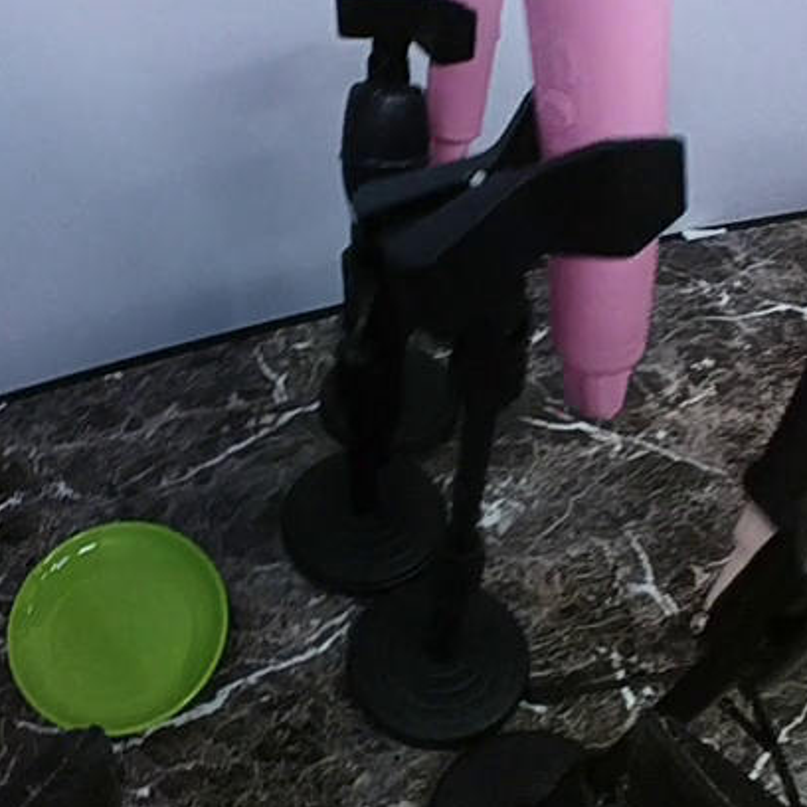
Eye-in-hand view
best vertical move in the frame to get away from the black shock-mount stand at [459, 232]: down
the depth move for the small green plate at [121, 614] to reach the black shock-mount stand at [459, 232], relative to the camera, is closer
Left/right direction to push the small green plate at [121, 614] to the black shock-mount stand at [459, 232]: right.
